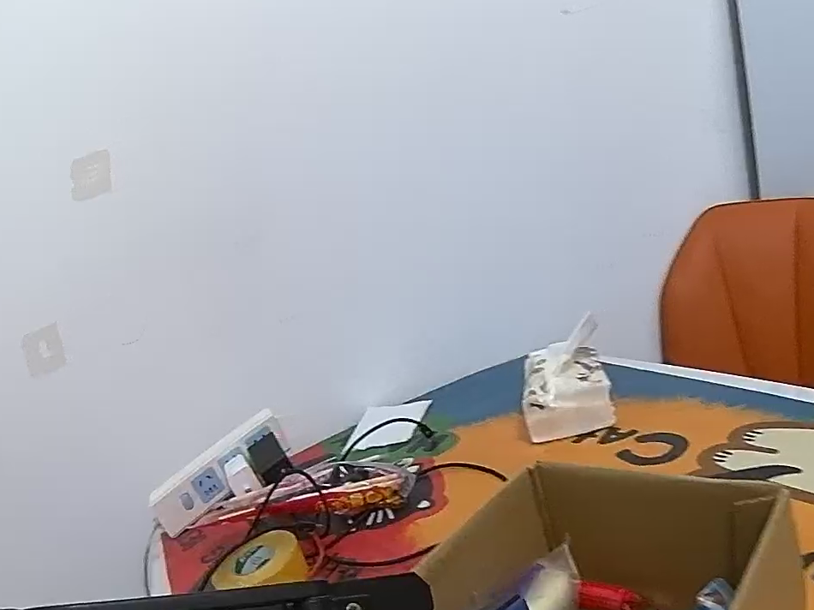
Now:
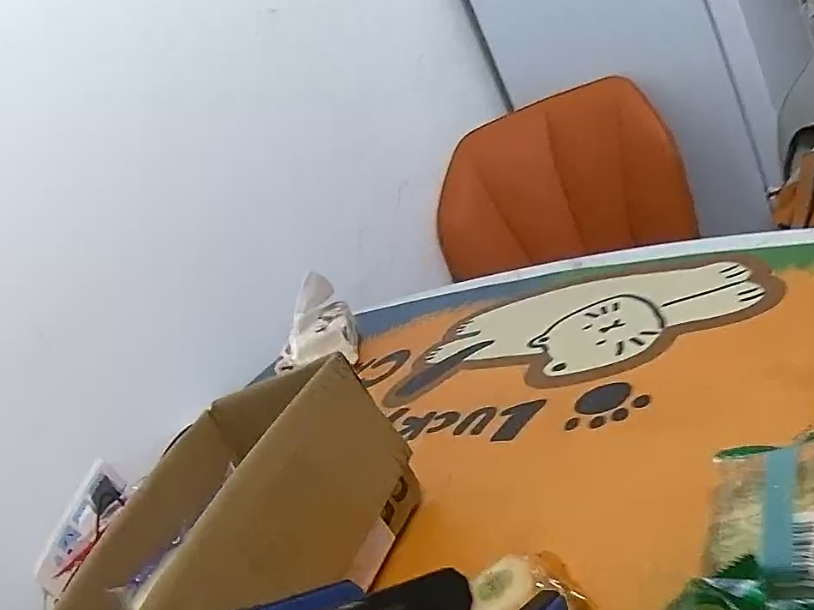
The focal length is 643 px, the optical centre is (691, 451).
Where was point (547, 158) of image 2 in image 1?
[788, 259]
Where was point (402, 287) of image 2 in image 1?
[614, 339]
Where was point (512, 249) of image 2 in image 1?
[732, 346]
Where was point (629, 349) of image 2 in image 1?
out of view
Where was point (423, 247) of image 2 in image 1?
[644, 306]
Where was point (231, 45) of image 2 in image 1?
[517, 31]
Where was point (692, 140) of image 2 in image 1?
out of view
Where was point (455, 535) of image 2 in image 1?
out of view
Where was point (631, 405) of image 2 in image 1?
out of view
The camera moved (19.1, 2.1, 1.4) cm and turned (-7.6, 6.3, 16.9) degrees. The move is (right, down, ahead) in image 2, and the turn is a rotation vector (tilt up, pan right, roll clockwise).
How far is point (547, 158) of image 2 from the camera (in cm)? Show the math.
Same point in image 1: (788, 259)
Lens distortion: too large to triangulate
Depth by eye ≈ 107.6 cm
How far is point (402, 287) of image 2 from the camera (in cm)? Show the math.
Same point in image 1: (614, 339)
Lens distortion: too large to triangulate
Depth by eye ≈ 103.1 cm
